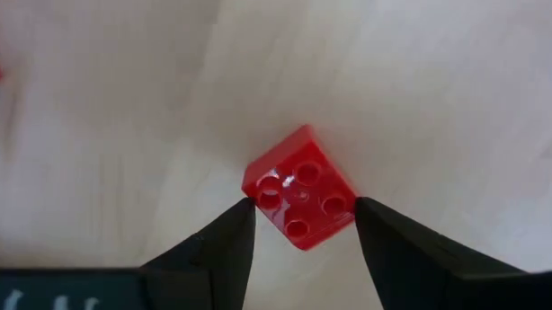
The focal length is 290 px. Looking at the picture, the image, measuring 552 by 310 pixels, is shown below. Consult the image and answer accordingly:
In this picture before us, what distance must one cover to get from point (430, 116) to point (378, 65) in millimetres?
28

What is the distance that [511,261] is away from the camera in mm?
132

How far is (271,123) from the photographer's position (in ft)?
0.344

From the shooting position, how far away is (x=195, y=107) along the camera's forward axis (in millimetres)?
102

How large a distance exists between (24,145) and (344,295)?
146 millimetres

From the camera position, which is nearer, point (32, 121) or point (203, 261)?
point (203, 261)

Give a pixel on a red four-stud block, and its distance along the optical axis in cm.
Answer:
[300, 199], 9.9 cm

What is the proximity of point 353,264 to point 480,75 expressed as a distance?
0.295 ft

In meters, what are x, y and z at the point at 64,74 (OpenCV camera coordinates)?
(-0.070, -0.027, 0.097)

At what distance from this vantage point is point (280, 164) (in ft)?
0.311

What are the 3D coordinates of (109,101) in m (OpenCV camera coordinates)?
(-0.058, -0.018, 0.101)

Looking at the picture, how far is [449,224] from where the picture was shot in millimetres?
123

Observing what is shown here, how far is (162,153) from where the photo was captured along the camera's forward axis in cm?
10.8

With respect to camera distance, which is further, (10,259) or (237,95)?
(10,259)

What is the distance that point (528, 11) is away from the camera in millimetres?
93

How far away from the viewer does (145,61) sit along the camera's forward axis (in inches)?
3.78

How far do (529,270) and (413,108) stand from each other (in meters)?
0.103
